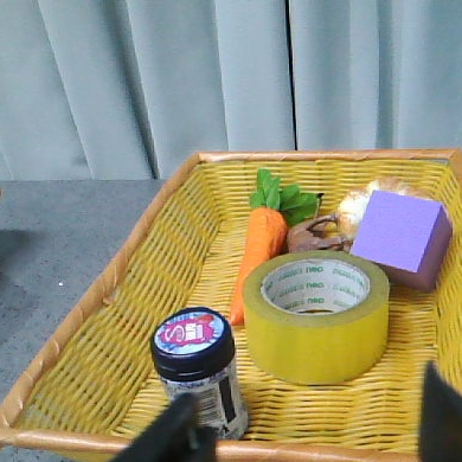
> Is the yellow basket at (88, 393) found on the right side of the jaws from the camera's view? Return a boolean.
False
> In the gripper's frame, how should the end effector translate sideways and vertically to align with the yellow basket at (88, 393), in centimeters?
Left by 14.3 centimeters; down by 13.6 centimeters
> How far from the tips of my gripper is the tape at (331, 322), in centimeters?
27.8 centimeters
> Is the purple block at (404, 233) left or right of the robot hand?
Right
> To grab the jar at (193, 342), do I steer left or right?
Left
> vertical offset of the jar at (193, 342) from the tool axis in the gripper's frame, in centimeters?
Down by 8.4 centimeters
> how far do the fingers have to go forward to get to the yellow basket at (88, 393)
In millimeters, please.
228 millimeters
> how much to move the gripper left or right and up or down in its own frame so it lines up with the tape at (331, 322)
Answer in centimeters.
Right by 1.5 centimeters; down by 10.0 centimeters
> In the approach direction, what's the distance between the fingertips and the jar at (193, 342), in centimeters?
19.7 centimeters
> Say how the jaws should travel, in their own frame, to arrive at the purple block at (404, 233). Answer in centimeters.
Right by 7.6 centimeters; down by 6.4 centimeters; forward by 34.5 centimeters
